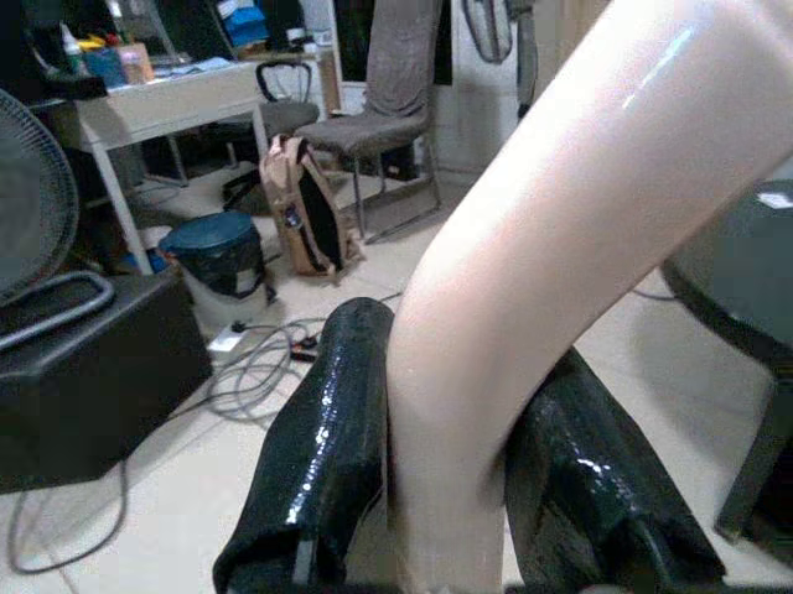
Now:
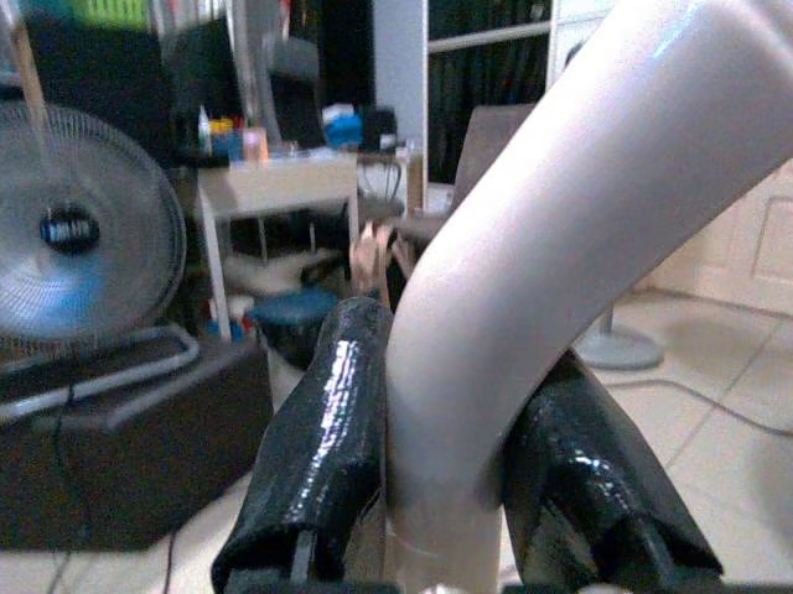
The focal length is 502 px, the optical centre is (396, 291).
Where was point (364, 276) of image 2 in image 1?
[278, 192]
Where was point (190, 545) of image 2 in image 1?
[141, 467]
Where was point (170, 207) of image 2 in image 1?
[49, 151]
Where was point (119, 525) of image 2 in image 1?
[69, 460]
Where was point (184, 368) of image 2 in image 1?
[102, 310]
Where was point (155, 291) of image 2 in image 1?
[54, 239]
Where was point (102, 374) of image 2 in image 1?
[16, 328]
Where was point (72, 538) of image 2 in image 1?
[26, 478]
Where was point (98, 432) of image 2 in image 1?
[24, 384]
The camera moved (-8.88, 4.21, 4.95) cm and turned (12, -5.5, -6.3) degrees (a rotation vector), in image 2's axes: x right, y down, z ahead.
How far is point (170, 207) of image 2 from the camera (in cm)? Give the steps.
Same point in image 1: (49, 151)
Lens distortion: small
With the camera's turn undone = (49, 151) rotated by (-12, 5.5, 6.3) degrees = (138, 233)
Shift in x = 138 - 170 = -32 px
Pixels from centre = 138 - 396 = -258 px
Depth = (focal length * move right - pixels from centre * move ahead) / shift = (502 * (-8.88) - (-258) * 4.95) / (-32) = (-4457.76 - (-1277.1)) / (-32) = -3180.66 / (-32) = 99.4 cm
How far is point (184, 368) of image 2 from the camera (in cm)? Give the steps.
Same point in image 1: (102, 310)
Lens distortion: small
With the camera's turn undone = (102, 310) rotated by (-12, 5.5, 6.3) degrees = (152, 384)
Shift in x = 152 - 184 = -32 px
Pixels from centre = 152 - 396 = -244 px
Depth = (focal length * move right - pixels from centre * move ahead) / shift = (502 * (-8.88) - (-244) * 4.95) / (-32) = (-4457.76 - (-1207.8)) / (-32) = -3249.96 / (-32) = 101.6 cm
